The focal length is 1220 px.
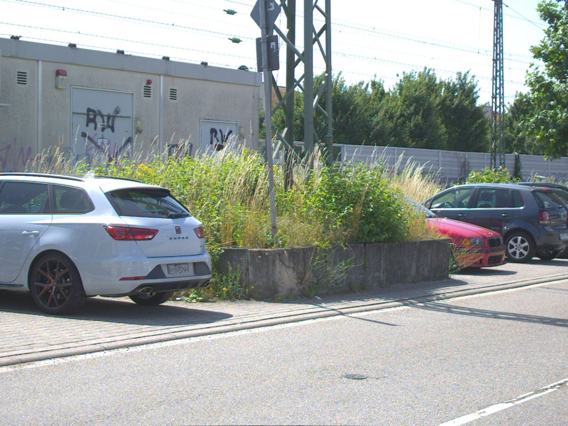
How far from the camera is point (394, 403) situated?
28.5ft

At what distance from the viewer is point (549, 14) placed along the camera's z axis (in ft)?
109

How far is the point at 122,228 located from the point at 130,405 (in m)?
4.20

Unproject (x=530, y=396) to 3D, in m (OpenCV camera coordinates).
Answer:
(1.83, 1.35, 9.04)

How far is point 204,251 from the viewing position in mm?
12931

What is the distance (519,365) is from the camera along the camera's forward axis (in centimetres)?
1065

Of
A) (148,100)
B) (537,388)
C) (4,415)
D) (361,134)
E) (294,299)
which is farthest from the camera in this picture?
(361,134)

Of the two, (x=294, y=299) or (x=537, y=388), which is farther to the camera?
(x=294, y=299)

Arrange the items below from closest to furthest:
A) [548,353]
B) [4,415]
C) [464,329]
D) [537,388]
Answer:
[4,415]
[537,388]
[548,353]
[464,329]

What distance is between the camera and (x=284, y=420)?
314 inches

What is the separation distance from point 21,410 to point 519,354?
5190 mm

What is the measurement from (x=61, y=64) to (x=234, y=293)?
7.45 metres

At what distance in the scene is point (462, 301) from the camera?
1627 centimetres

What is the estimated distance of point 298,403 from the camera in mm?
8542

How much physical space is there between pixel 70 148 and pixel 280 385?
11886 mm

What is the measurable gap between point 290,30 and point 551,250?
326 inches

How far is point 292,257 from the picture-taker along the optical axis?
14443 millimetres

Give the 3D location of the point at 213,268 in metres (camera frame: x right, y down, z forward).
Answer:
(-0.75, 0.58, 12.93)

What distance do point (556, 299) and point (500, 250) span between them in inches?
115

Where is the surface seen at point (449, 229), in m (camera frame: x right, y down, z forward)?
(2.69, 0.26, 19.83)

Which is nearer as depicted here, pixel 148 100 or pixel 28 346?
pixel 28 346

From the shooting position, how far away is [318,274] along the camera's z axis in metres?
14.7

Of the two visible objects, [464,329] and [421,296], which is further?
[421,296]
